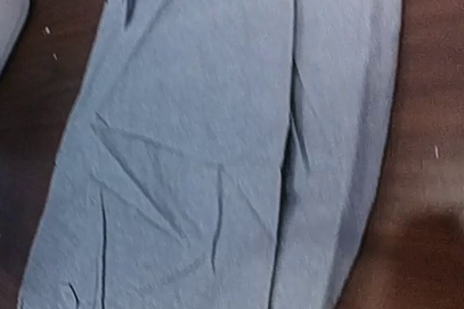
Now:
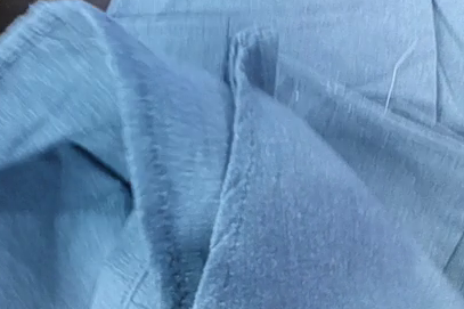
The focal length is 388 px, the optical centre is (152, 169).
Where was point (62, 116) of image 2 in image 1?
moved
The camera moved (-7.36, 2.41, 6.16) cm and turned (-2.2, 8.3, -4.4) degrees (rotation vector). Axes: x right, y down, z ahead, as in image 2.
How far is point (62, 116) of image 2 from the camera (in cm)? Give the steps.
In image 1: it moved, so can't triangulate
Estimated depth ≈ 13.1 cm
